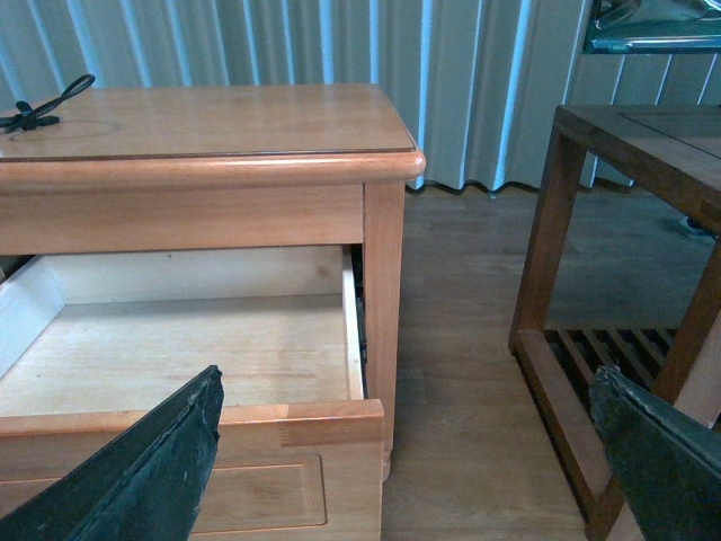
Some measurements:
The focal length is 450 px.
Seen from the camera, pixel x=558, y=347 lies at a depth of 86.6 centimeters.
Looking through the camera, the dark wooden rack near x=549, y=231 is about 76.1 centimeters away.
The camera's distance to pixel x=703, y=194 comes out to 38.1 centimeters.
The range from the camera to pixel x=568, y=448 is 65.3 centimeters.
Pixel x=88, y=180 has a depth from the camera of 37.4 centimeters.
From where the picture was taken, pixel x=403, y=495 is about 64.2 centimeters away.
Straight-line distance, the dark wooden rack near x=549, y=231 to pixel x=144, y=371: 64.6 centimeters.
As the crow flies, pixel x=558, y=347 to pixel x=703, y=194 is 53.6 centimeters.
